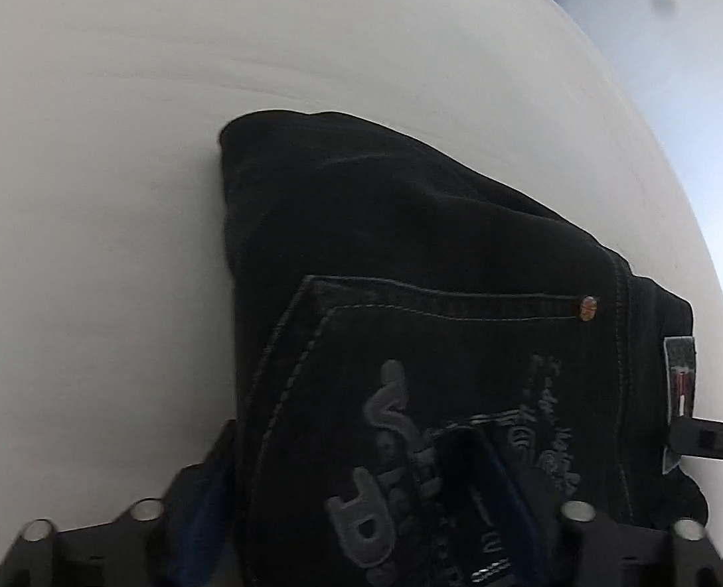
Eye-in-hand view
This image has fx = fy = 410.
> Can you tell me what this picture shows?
A folded pair of black pants with a decorated pocket lies on a pale surface, with parts of a gripper visible at the bottom edge.
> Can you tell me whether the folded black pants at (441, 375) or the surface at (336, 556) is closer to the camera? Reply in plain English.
That's the surface at (336, 556).
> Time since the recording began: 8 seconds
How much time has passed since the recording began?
8 seconds have passed since the recording began.
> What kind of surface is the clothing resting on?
It is resting on a smooth, plain whitish surface.
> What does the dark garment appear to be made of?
Black denim or similar fabric
